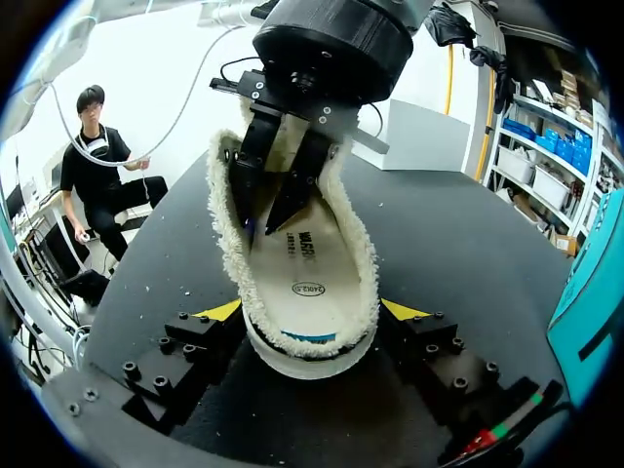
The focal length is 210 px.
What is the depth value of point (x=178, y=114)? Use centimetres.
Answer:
108
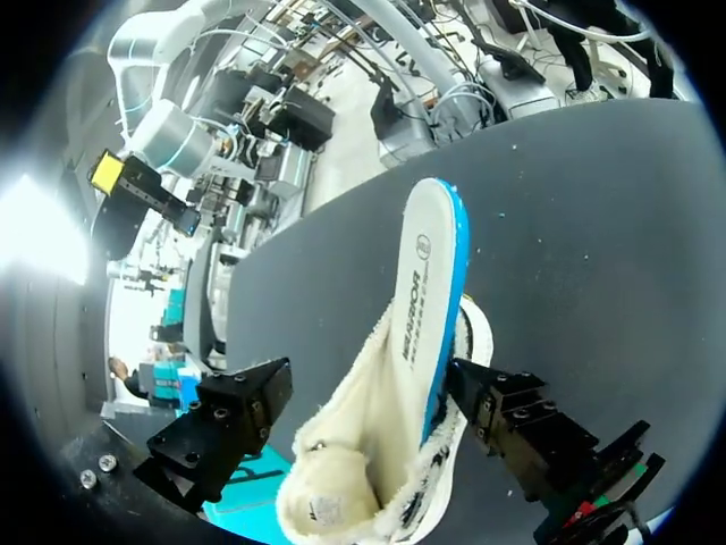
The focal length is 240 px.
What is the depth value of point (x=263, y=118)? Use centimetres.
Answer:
166
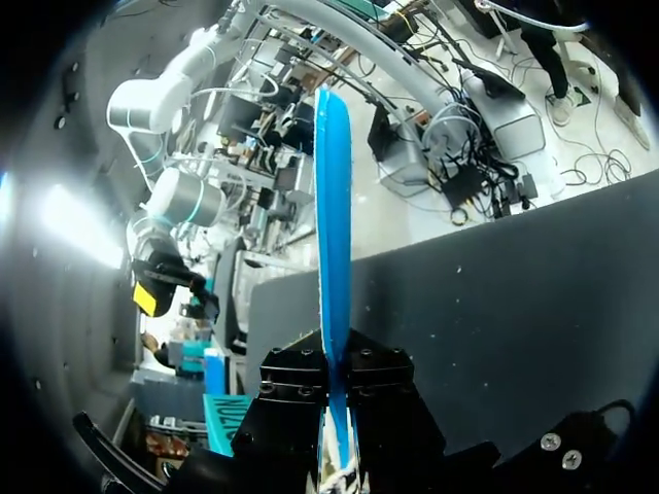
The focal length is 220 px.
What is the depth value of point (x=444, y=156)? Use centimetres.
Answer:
73
